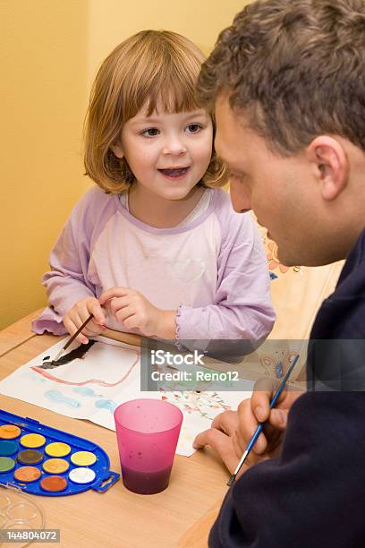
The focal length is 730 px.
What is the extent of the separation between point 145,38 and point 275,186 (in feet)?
2.08

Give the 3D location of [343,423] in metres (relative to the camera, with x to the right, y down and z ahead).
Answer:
(0.15, 0.14, 0.69)

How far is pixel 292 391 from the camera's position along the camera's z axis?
1.04m

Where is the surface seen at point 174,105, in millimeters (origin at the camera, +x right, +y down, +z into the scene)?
(-15, -306, 1326)

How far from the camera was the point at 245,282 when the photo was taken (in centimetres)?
146

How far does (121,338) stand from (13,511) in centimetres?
51

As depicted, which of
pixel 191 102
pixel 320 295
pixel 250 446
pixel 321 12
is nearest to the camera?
pixel 321 12

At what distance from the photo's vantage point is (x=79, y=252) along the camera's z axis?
1.54 metres

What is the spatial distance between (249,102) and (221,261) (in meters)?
0.65

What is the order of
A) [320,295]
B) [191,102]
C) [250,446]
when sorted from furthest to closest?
[320,295]
[191,102]
[250,446]

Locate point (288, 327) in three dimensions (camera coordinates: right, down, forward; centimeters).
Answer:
(24, 12, 168)

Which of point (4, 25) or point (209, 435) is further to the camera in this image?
point (4, 25)

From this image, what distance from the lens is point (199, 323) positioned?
55.0 inches

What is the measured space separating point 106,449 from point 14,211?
835 millimetres

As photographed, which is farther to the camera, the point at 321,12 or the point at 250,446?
the point at 250,446

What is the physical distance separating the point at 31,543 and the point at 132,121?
0.80 meters

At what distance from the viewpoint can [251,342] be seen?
4.72ft

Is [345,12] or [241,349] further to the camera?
[241,349]

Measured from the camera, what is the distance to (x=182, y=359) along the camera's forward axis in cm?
132

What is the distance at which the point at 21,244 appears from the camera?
178 centimetres

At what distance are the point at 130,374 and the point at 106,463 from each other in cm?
26

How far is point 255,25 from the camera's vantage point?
34.0 inches

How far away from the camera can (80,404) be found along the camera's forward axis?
1148 mm
